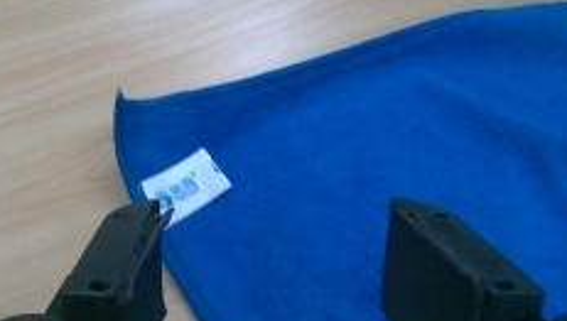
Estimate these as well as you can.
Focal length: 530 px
Of point (104, 148) and point (514, 74), the lower depth value goes to point (104, 148).
The label at (187, 182) appears at a camera distance of 21.7 centimeters.
From the look of it, point (369, 135) is 25.9 centimeters from the camera.
Looking at point (6, 153) and point (62, 74), the one further back is point (62, 74).
